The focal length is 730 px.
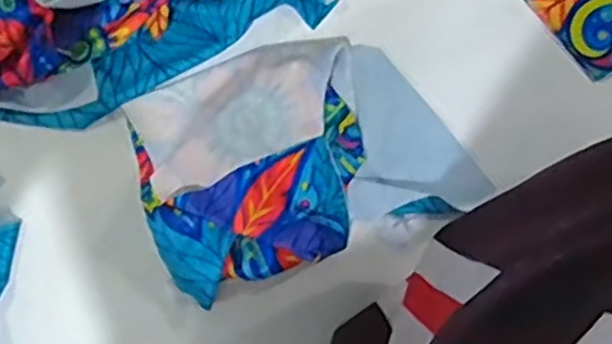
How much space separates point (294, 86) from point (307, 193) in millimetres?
97

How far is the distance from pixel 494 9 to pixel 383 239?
0.241 metres

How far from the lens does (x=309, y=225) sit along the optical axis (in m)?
0.623

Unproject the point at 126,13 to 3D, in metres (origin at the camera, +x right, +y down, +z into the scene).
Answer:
(-0.162, -0.143, 0.652)

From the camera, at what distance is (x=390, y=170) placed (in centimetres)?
64.9

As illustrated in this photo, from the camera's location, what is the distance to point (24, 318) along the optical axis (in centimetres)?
64.5

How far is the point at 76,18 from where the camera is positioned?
65.4 cm

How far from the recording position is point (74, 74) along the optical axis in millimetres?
660

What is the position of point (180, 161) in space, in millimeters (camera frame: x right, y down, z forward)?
(-109, -9, 632)

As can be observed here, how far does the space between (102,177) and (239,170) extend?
0.131 m

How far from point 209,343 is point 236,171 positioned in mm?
158

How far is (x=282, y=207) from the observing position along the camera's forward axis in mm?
625

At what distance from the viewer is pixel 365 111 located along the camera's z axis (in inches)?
25.63

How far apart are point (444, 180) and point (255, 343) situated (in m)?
0.223

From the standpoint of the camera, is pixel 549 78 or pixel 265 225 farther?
pixel 549 78

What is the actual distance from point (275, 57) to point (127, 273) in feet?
0.781

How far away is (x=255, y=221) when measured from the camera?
2.025 feet

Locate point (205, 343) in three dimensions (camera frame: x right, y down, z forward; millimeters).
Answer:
(-89, 153, 647)

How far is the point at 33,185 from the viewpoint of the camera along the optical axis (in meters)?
0.658
